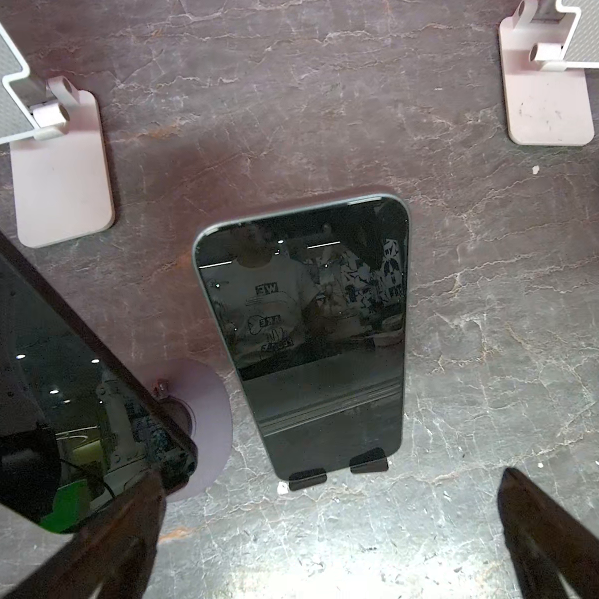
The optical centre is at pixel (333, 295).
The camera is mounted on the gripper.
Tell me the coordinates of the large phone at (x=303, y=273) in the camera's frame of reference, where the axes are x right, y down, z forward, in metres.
(-0.009, -0.007, 0.112)
